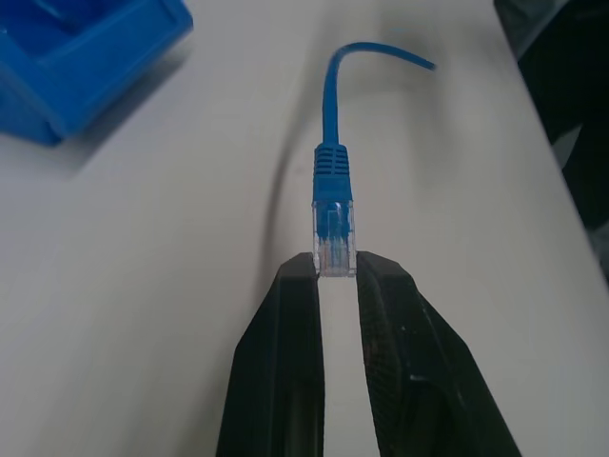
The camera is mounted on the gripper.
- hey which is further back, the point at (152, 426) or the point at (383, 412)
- Between the point at (152, 426) and the point at (383, 412), the object deeper in the scene is the point at (152, 426).
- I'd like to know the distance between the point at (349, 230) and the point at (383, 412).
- As the crow flies, the point at (349, 230) to the point at (383, 412) is 4.5 centimetres.
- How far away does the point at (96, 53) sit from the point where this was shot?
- The point at (96, 53) lies at roughly 17.3 centimetres from the camera.
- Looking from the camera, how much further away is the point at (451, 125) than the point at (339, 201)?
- The extra depth of the point at (451, 125) over the point at (339, 201) is 16.8 centimetres.
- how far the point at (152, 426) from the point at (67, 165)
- In the real scene, the point at (152, 426) and the point at (67, 165) are separated by 13.2 centimetres, point to point.
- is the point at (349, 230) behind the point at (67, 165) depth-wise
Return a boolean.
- False
